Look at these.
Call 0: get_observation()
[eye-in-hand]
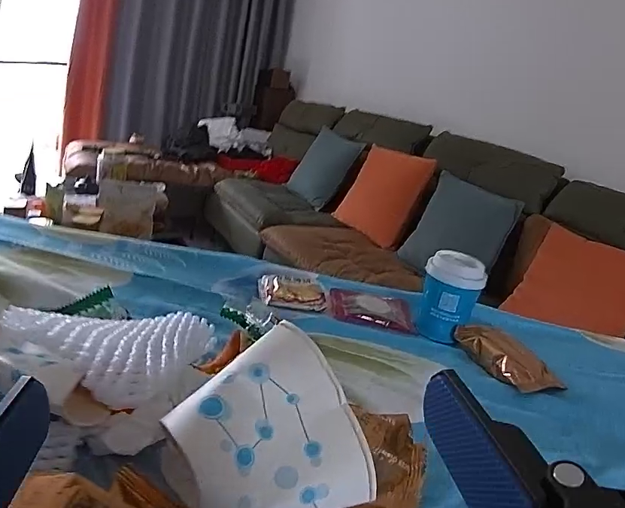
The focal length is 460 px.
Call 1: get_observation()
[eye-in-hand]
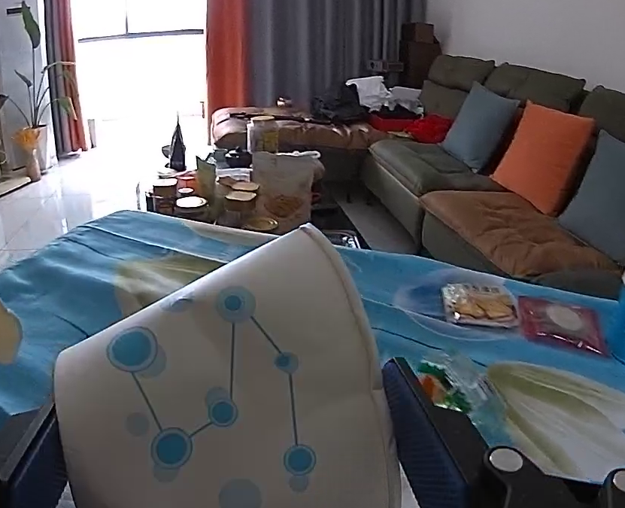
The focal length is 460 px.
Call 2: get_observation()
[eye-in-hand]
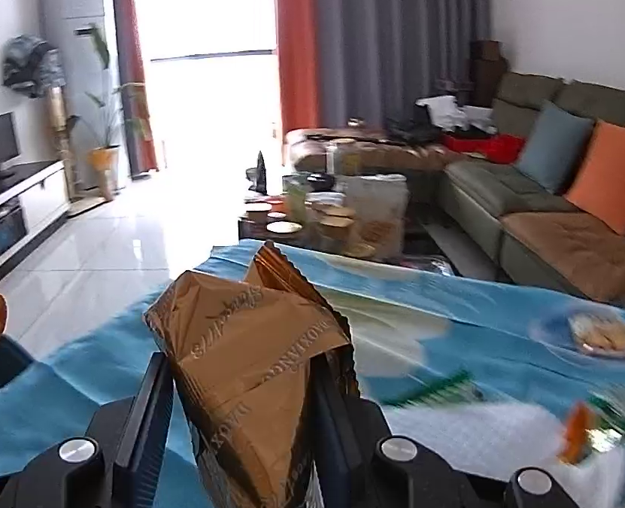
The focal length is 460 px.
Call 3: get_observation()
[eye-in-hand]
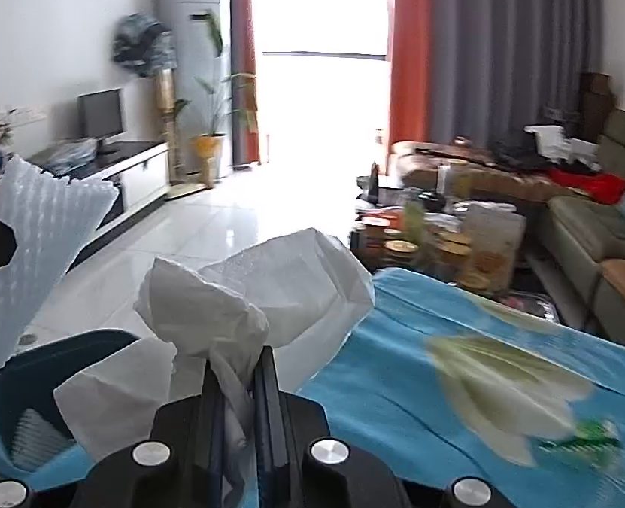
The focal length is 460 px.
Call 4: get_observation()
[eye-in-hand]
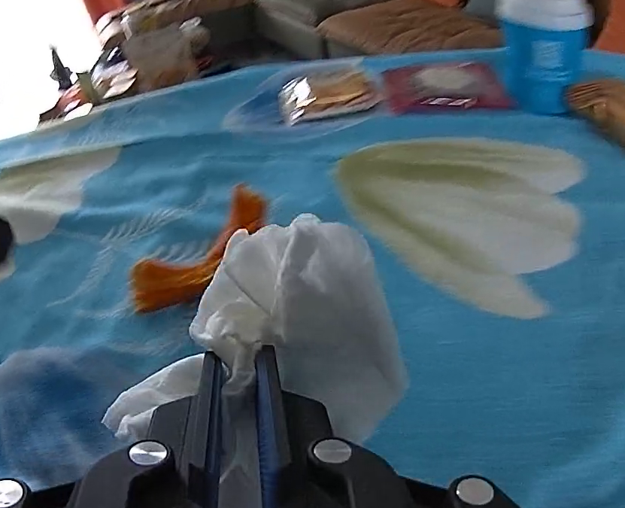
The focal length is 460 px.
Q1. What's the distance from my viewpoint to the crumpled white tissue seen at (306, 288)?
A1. 0.12 m

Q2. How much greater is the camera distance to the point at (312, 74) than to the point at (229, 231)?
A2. 0.12 m

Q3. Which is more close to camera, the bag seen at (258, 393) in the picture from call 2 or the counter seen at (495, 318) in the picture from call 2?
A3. The bag

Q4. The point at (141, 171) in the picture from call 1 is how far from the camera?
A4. 3.21 m

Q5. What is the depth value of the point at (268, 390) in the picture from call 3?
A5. 0.09 m

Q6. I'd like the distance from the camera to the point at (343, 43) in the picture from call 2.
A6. 3.56 m

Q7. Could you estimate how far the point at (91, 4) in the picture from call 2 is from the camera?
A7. 2.90 m

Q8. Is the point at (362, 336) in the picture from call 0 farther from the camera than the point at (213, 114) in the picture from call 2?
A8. No

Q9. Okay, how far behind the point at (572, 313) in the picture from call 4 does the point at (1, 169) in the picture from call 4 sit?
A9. 0.18 m

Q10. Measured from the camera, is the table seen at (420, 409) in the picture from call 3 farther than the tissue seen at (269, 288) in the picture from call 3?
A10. Yes

